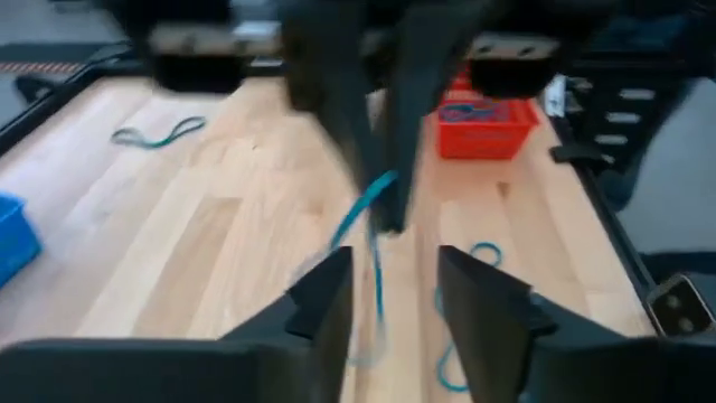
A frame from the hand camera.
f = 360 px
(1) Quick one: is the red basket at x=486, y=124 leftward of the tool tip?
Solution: No.
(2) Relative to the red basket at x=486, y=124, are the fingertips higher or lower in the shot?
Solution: Lower.
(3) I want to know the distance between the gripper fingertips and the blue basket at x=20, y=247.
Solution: 39.4 cm.
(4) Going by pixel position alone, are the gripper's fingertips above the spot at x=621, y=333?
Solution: Yes.
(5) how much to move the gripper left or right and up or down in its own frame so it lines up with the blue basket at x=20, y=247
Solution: Left: 32.5 cm, down: 9.5 cm.
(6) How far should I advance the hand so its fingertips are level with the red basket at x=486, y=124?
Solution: 29.2 cm.
